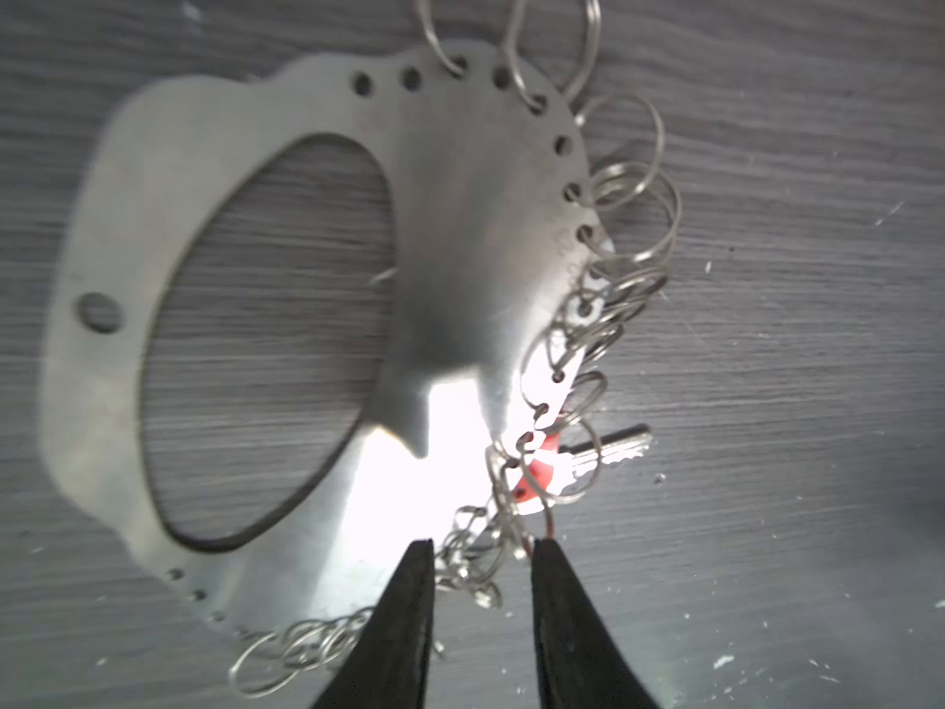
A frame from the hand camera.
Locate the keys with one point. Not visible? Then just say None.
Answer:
(x=616, y=454)
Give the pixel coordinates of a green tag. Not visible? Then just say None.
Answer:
None
